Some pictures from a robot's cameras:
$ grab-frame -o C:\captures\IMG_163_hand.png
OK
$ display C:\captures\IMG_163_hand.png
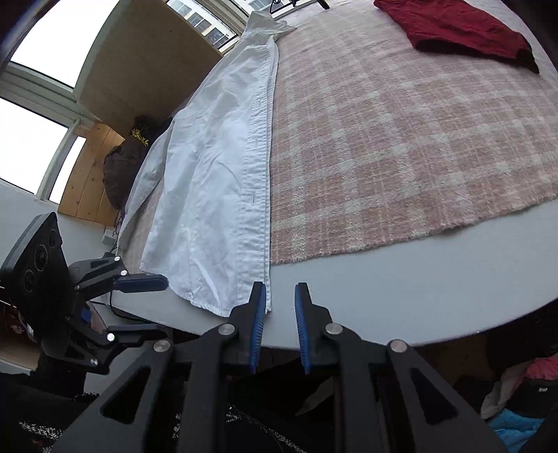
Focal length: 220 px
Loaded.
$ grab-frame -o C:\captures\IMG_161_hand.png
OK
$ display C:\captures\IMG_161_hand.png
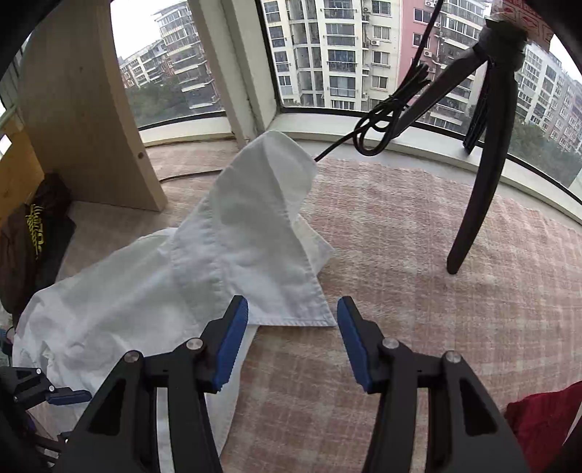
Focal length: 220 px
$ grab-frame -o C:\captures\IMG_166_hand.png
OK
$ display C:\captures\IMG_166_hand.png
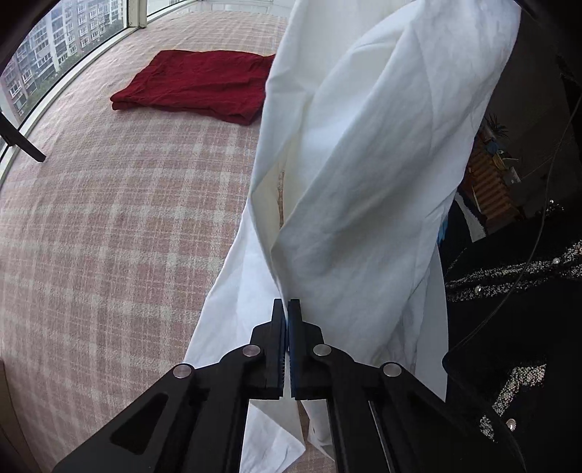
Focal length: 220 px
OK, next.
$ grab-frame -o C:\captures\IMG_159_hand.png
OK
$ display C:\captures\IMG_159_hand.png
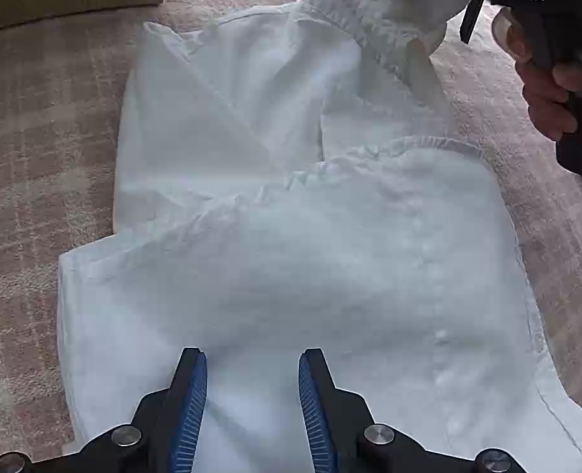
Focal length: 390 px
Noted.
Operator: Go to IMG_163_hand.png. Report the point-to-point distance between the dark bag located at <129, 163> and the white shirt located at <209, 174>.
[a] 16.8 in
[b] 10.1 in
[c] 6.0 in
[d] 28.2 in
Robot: a
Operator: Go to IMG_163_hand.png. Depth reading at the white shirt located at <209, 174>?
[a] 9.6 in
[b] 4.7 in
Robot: a
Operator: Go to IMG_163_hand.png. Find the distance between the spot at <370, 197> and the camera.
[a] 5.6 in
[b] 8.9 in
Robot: a
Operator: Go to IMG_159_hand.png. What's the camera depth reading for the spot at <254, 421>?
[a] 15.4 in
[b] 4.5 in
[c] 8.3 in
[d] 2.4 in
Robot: b
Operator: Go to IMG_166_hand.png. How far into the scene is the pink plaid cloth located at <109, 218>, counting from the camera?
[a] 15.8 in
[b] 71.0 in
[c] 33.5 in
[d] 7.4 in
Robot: d
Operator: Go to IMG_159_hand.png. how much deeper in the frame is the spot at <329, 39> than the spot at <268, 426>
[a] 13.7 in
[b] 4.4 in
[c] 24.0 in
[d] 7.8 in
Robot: b
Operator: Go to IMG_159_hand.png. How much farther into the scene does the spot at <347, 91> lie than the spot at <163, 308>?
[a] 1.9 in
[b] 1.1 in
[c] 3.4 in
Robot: c
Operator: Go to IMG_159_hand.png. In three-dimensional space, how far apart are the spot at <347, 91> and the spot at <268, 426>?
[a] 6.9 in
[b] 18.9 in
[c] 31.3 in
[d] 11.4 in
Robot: a
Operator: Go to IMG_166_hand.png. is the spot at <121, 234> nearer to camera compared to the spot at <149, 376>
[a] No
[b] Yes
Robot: a
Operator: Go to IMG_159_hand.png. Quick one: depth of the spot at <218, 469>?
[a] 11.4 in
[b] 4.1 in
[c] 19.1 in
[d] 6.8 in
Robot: b
